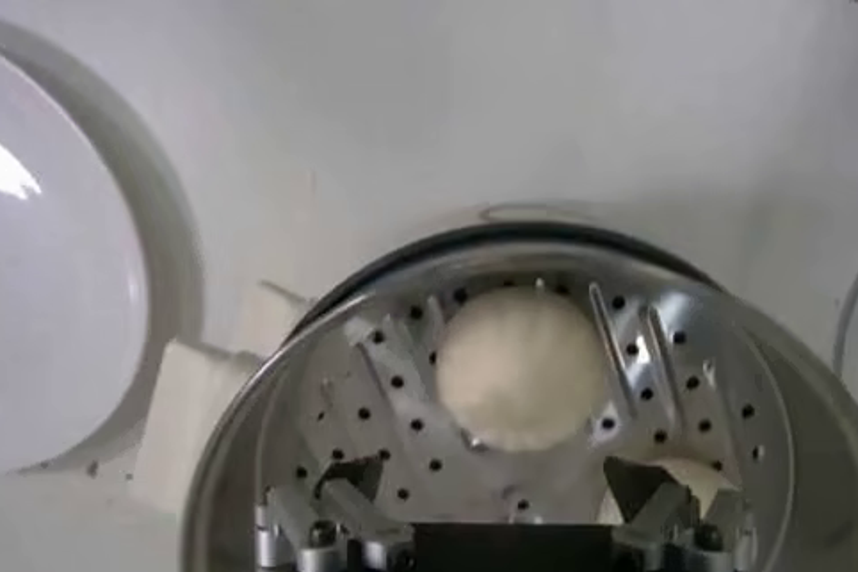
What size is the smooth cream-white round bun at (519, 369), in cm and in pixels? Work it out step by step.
Physical size: about 7.5 cm
Opposite edges: (437, 369), (606, 369)
Apparent size = 606 - 437 = 169 px
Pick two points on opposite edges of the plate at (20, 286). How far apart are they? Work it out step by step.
Physical size: about 28.6 cm
Opposite edges: (19, 72), (19, 467)
Apparent size = 467 - 72 = 395 px
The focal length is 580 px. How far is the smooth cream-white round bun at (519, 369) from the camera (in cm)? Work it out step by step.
Distance from the camera = focal length * physical size / apparent size = 580 * 7.5 / 169 = 25.7 cm
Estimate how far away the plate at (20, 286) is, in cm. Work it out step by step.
Distance from the camera = focal length * physical size / apparent size = 580 * 28.6 / 395 = 42.0 cm
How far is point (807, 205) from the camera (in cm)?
40.8
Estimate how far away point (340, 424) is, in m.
0.300
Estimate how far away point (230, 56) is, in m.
0.374
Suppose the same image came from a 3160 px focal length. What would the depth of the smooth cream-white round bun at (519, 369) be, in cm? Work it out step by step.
Distance from the camera = focal length * physical size / apparent size = 3160 * 7.5 / 169 = 140.2 cm
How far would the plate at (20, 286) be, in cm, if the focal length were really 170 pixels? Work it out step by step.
Distance from the camera = focal length * physical size / apparent size = 170 * 28.6 / 395 = 12.3 cm
